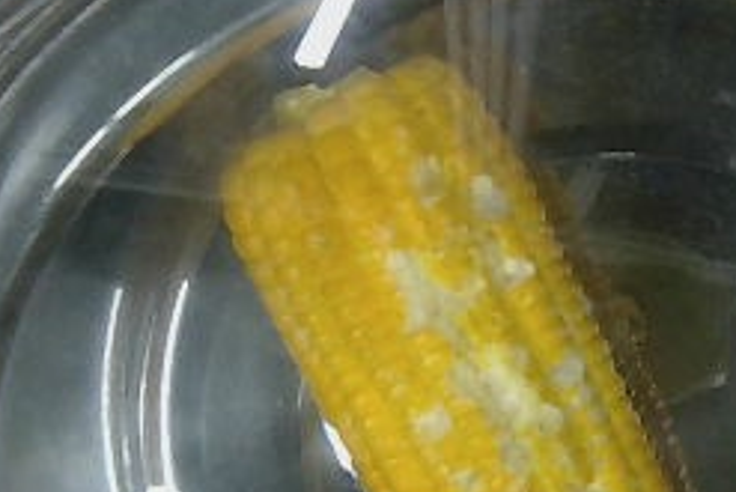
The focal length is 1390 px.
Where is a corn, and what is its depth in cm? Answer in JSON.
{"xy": [388, 222], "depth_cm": 22.2}
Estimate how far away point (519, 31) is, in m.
0.216
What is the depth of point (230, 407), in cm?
25.8
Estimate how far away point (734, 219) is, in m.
0.260
